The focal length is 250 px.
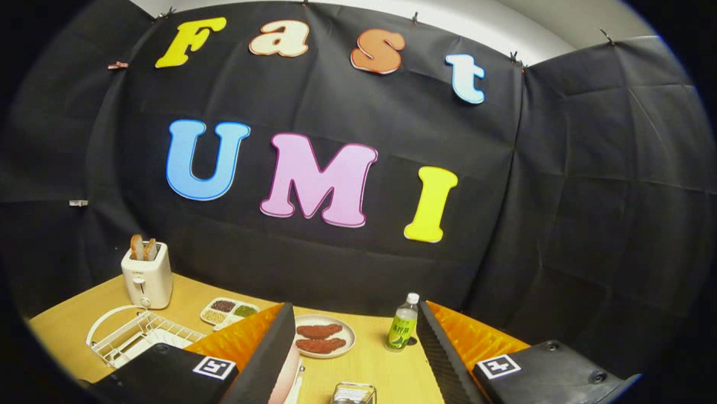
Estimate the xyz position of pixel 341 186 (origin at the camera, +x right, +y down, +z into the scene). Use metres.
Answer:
(-0.057, -0.060, 0.833)

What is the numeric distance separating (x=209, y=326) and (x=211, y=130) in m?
0.722

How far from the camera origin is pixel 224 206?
774 mm

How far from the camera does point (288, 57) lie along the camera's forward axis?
762mm

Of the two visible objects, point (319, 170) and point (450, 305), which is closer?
point (319, 170)

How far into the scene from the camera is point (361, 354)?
533 mm

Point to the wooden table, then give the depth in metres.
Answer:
[394, 387], 0.408 metres

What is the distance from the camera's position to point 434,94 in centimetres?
86.2

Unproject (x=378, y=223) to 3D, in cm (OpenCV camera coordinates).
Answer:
(6.7, 8.3, 86.0)

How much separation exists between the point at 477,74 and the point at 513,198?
2.094 ft

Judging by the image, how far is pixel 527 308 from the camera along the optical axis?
2.311 feet

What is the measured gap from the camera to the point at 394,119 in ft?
2.776

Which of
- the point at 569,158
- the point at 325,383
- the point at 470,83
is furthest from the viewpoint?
the point at 470,83

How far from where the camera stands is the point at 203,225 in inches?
30.14

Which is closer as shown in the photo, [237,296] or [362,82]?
[237,296]

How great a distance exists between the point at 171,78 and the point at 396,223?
1134 mm

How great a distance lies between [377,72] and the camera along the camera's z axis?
32.47 inches

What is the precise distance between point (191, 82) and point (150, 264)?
763 millimetres

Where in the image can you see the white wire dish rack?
[131, 334]
